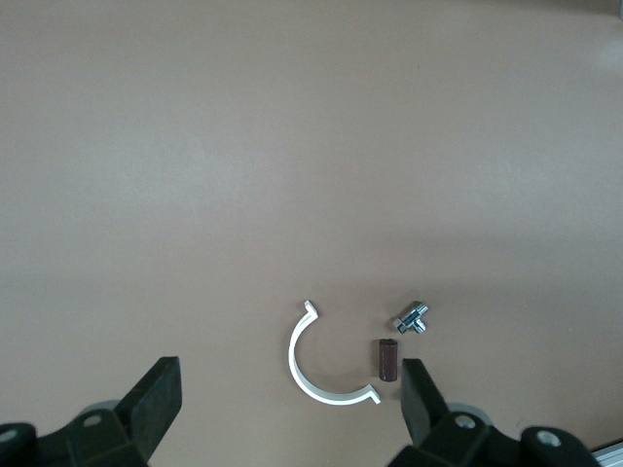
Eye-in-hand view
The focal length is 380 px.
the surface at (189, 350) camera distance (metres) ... 0.619
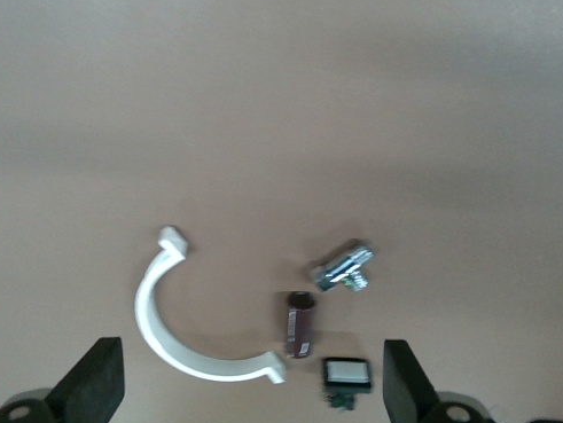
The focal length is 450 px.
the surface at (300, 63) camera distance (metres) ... 0.356
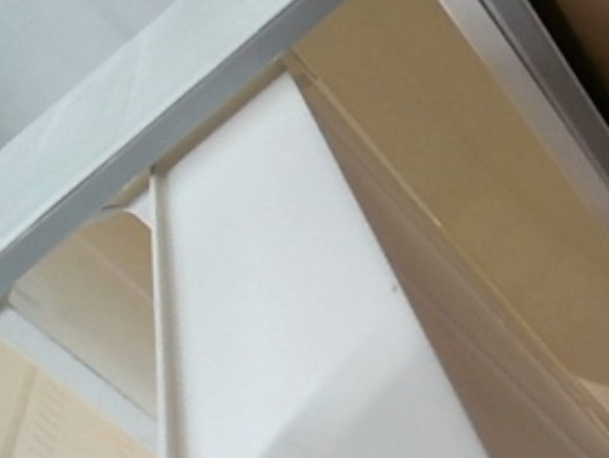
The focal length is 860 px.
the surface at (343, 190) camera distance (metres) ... 0.233
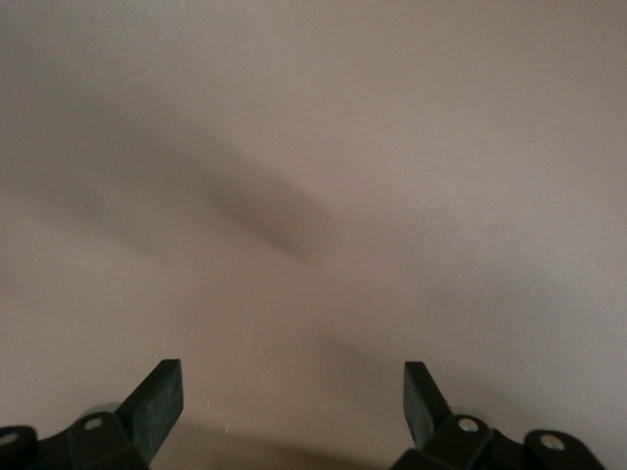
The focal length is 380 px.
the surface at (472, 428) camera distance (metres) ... 0.103
